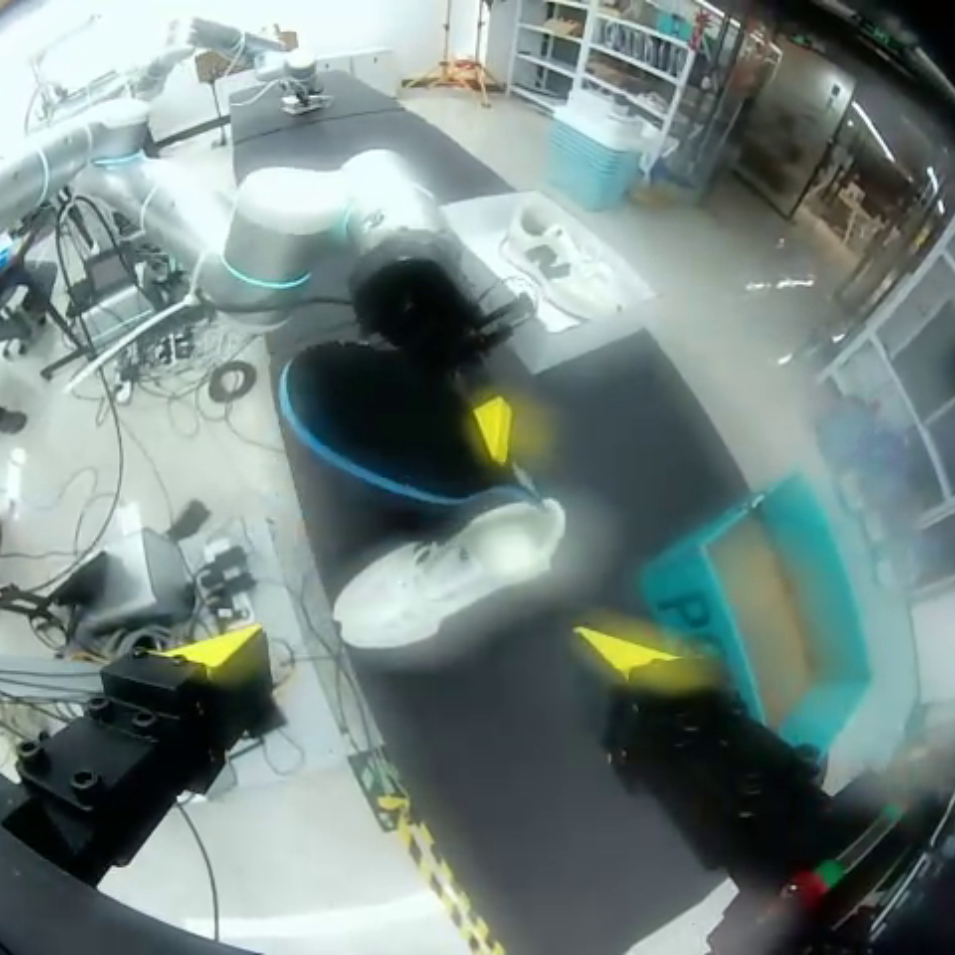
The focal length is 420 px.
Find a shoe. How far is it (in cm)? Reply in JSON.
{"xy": [448, 568], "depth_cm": 41.2}
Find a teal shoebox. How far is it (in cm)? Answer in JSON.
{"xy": [766, 599], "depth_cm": 50.3}
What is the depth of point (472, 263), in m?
0.641
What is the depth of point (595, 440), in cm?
60.9
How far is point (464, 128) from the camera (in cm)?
266.4
